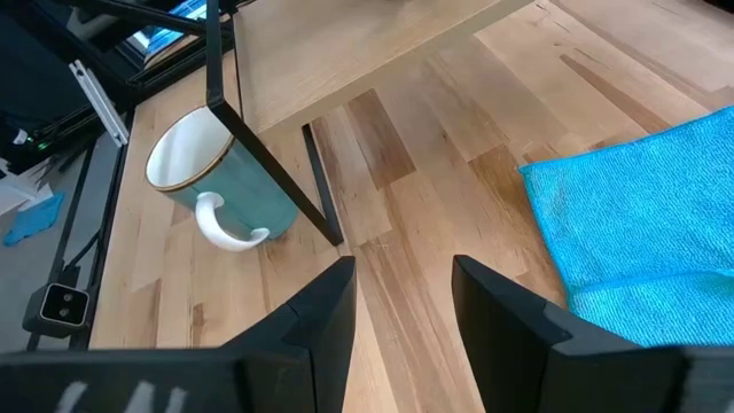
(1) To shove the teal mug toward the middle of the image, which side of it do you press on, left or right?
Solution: left
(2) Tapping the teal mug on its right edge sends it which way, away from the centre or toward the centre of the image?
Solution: away from the centre
